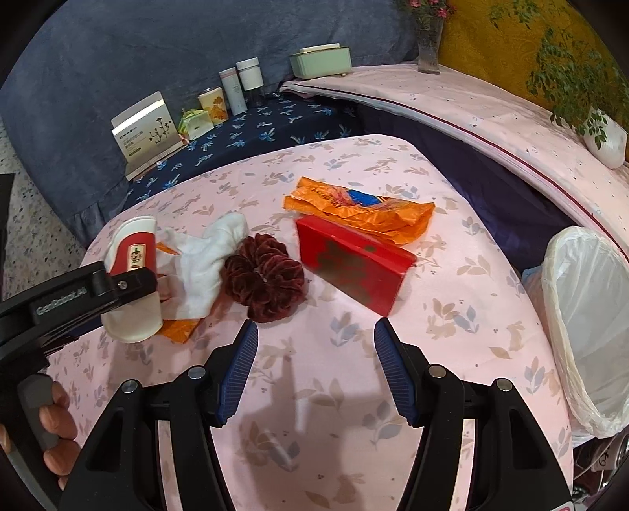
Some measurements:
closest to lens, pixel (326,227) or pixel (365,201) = pixel (326,227)
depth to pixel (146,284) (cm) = 12.8
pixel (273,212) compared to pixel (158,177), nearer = pixel (273,212)
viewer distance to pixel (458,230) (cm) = 21.1
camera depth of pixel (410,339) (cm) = 16.2
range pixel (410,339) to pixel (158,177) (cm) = 67.0
